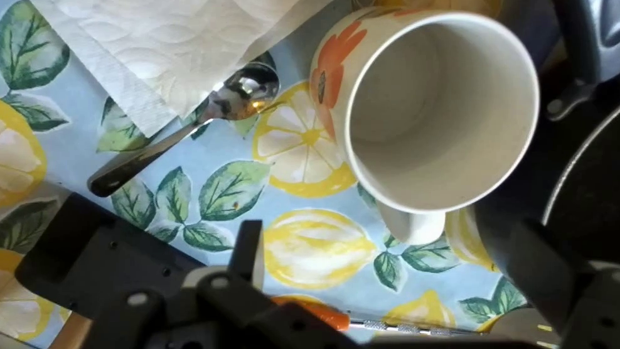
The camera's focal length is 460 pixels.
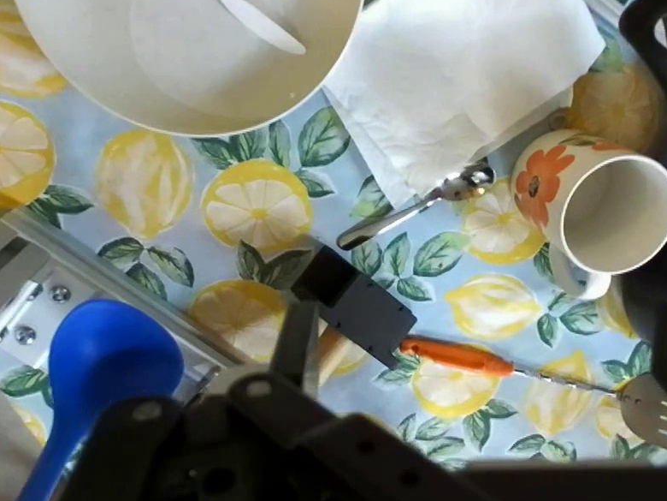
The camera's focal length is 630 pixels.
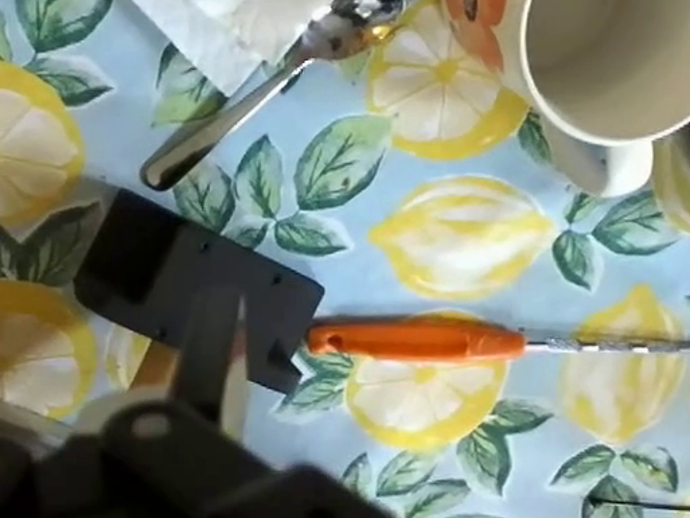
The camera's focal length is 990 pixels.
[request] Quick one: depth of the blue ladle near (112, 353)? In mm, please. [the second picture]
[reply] 441 mm
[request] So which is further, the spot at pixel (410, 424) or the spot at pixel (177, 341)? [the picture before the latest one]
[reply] the spot at pixel (410, 424)
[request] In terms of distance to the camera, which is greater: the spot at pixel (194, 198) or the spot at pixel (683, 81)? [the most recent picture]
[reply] the spot at pixel (194, 198)
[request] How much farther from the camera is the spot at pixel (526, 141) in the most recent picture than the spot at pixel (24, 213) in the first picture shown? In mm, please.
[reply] 166 mm
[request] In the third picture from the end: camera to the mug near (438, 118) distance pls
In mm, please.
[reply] 259 mm
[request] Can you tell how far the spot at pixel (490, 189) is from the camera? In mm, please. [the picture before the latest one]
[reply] 490 mm
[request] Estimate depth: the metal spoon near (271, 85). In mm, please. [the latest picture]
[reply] 400 mm
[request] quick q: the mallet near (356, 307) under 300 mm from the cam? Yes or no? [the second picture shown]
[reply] no
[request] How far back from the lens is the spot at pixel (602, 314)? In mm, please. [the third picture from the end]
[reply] 94 mm
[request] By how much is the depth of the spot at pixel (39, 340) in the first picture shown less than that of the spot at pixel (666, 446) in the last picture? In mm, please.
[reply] 223 mm
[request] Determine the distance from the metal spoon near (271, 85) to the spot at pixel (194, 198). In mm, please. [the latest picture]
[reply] 60 mm
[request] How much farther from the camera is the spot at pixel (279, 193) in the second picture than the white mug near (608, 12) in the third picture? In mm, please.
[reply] 74 mm
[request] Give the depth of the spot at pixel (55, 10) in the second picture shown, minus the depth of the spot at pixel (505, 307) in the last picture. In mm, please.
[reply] -72 mm
